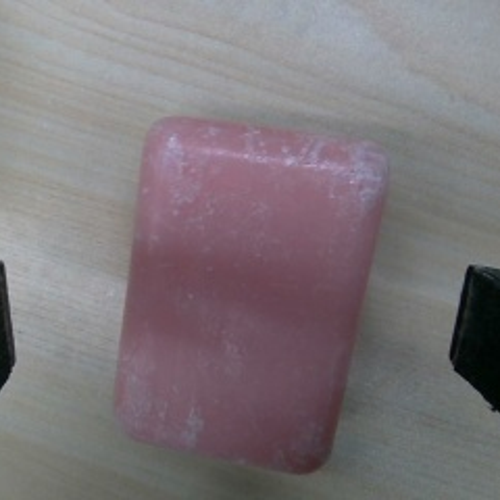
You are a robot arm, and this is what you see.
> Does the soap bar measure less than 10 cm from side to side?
Yes.
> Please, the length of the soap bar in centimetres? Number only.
7.4
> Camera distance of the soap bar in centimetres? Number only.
9.6
